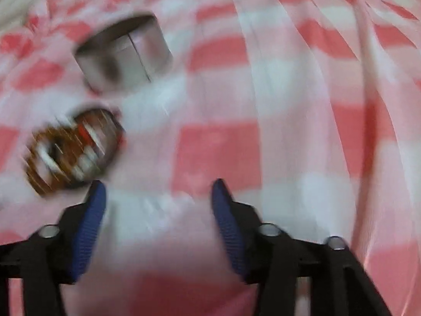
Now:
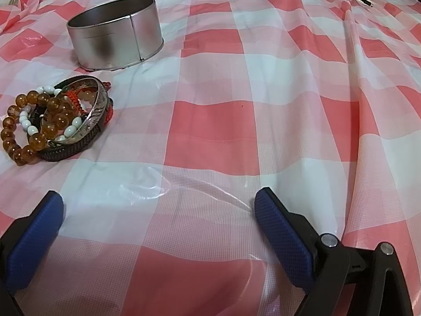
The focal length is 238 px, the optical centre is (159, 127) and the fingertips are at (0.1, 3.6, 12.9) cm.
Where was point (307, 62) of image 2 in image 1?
[317, 63]
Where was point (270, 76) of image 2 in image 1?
[277, 85]
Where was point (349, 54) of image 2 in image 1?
[362, 47]
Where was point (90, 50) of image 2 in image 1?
[99, 75]
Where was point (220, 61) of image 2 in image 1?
[226, 73]
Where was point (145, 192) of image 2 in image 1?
[155, 217]
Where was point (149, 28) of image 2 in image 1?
[153, 47]
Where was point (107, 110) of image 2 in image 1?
[117, 140]
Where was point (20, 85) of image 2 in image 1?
[36, 117]
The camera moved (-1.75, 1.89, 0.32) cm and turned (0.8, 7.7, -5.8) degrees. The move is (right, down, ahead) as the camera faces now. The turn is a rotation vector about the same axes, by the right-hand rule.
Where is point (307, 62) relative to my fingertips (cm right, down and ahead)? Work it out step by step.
In image 1: (317, 63)
Lens distortion: noticeable, but triangulation still works here
With the camera's turn undone = (317, 63) rotated by (-0.8, -7.7, 5.8) degrees = (279, 85)
Shift in x = 279 − 307 = -28 px
Pixels from centre = 279 − 159 = 120 px
Depth = (focal length × move right − pixels from centre × move ahead) / shift = (238 × (-1.75) − 120 × 0.32) / (-28) = (-416.5 − 38.4) / (-28) = -454.9 / (-28) = 16.2 cm
Right of the camera ≈ 12.2 cm
Down from the camera ≈ -5.4 cm
From the fingertips = (right, down, depth) − fingertips = (12.2, -5.4, 16.2) − (0.1, 3.6, 12.9) = (12.1, -9.0, 3.3) cm
Would closing now pinch that exact spot? no
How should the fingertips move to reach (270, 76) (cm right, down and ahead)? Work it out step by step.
In image 1: (277, 85)
Lens distortion: noticeable, but triangulation still works here
With the camera's turn undone = (277, 85) rotated by (-0.8, -7.7, 5.8) degrees = (242, 101)
Shift in x = 242 − 270 = -28 px
Pixels from centre = 242 − 159 = 83 px
Depth = (focal length × move right − pixels from centre × move ahead) / shift = (238 × (-1.75) − 83 × 0.32) / (-28) = (-416.5 − 26.56) / (-28) = -443.06 / (-28) = 15.8 cm
Right of the camera ≈ 8.2 cm
Down from the camera ≈ -3.7 cm
From the fingertips = (right, down, depth) − fingertips = (8.2, -3.7, 15.8) − (0.1, 3.6, 12.9) = (8.1, -7.3, 2.9) cm
Would closing now pinch that exact spot? no
